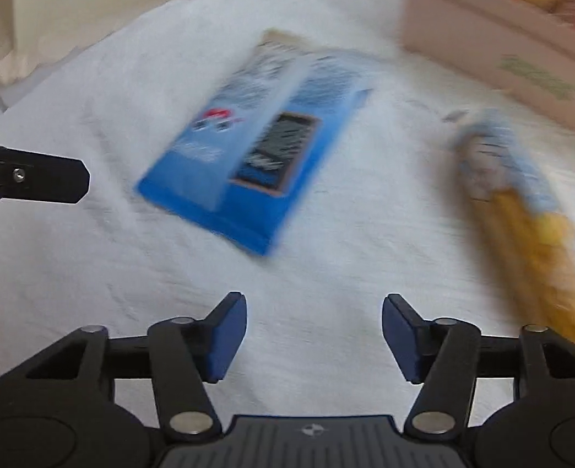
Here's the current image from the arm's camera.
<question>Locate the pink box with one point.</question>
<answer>(544, 81)</answer>
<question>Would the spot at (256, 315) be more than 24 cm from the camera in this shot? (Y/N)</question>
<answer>N</answer>
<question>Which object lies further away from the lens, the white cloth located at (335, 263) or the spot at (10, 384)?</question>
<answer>white cloth located at (335, 263)</answer>
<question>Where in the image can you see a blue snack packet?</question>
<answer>(258, 158)</answer>
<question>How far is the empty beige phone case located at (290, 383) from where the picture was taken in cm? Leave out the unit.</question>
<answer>empty beige phone case not visible</answer>
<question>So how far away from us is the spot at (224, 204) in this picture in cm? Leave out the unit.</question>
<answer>21.7</answer>
